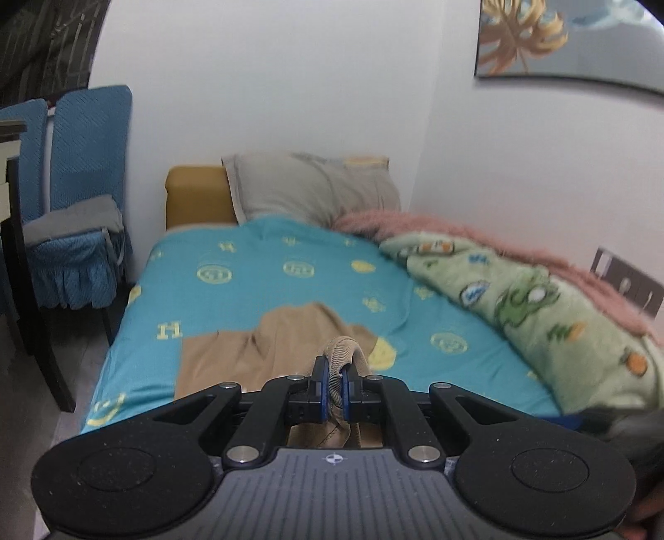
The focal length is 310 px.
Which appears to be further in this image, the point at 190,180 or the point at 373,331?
the point at 190,180

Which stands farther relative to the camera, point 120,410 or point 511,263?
point 511,263

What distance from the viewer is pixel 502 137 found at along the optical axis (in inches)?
36.76

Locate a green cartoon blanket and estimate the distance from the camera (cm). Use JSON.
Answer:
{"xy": [518, 298], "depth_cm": 59.2}

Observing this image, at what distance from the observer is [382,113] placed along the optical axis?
1.219 meters

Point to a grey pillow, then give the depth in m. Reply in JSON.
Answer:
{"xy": [311, 191], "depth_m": 1.044}

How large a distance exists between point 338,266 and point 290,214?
311mm

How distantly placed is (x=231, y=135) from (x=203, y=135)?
11.5cm

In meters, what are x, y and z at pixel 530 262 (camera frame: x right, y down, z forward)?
(0.507, -0.075, 0.694)

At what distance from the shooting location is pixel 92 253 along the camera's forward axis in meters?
0.684

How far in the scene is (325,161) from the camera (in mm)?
1115

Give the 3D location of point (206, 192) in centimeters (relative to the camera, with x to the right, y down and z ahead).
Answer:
(-45.1, -34.2, 96.9)

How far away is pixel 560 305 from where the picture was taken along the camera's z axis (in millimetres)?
489

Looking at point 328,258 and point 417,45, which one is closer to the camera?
point 328,258

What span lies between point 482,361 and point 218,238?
2.442ft

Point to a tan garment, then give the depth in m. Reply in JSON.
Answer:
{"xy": [257, 344], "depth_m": 0.421}

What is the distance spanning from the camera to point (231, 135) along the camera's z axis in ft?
3.436

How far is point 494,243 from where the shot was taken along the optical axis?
0.805 m

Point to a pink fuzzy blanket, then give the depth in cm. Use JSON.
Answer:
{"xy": [456, 228], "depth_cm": 91.2}

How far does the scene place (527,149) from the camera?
0.843 meters

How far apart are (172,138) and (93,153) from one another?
336 mm
